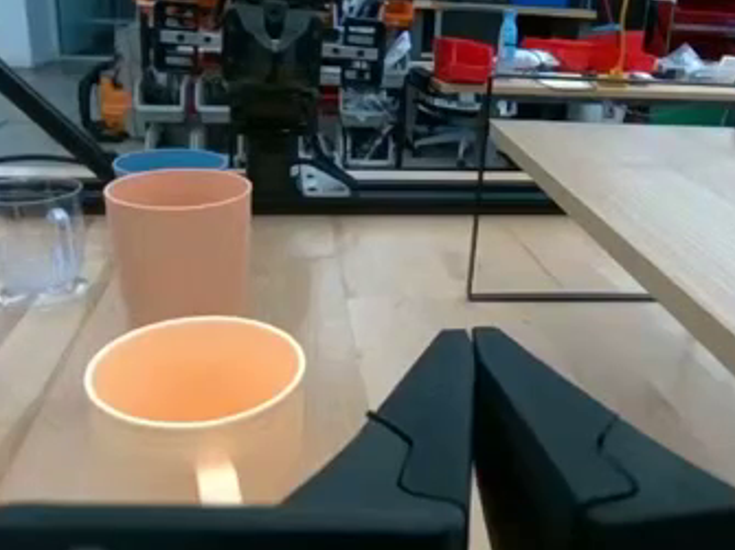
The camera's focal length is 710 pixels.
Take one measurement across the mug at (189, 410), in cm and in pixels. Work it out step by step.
Real size ≈ 7.4 cm
Edge pixels: (95, 410), (301, 410)
Size in pixels = 301 − 95 = 206 px
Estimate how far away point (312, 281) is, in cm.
59.3
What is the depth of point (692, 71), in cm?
281.9
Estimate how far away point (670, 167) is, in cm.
41.2
